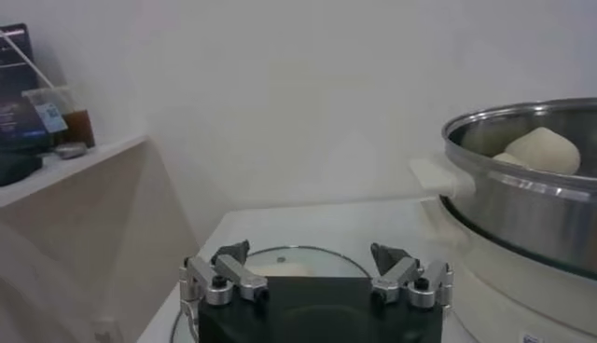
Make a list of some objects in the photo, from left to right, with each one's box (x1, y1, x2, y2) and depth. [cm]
clear plastic container: [22, 87, 95, 148]; 58.7 cm
white electric cooker: [137, 199, 597, 343]; 27.7 cm
glass lid: [171, 246, 370, 343]; 50.2 cm
metal steamer pot: [410, 98, 597, 279]; 21.9 cm
white steamed bun: [493, 153, 528, 167]; 38.2 cm
white steamed bun: [505, 128, 580, 174]; 35.7 cm

